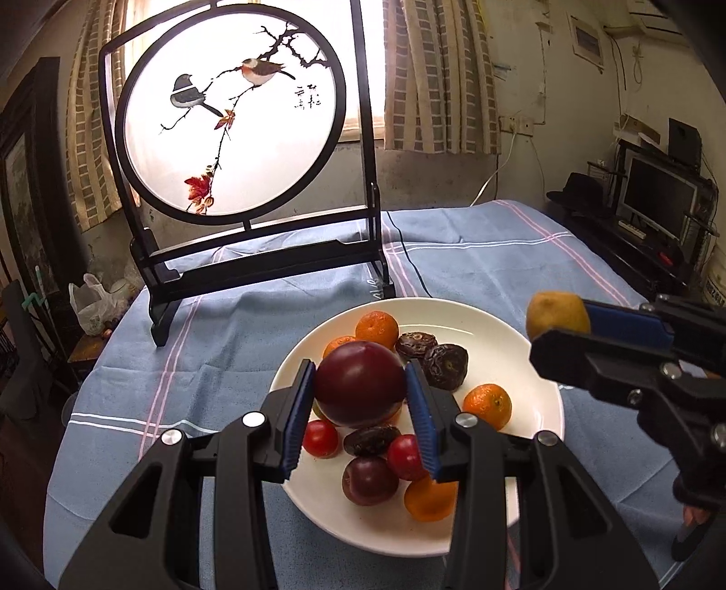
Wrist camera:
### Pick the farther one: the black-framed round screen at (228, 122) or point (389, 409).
black-framed round screen at (228, 122)

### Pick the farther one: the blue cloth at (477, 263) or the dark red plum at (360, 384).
blue cloth

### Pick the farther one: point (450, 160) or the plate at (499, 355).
point (450, 160)

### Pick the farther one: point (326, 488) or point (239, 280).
point (239, 280)

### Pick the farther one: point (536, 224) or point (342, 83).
point (536, 224)

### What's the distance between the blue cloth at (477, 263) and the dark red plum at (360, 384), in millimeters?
383

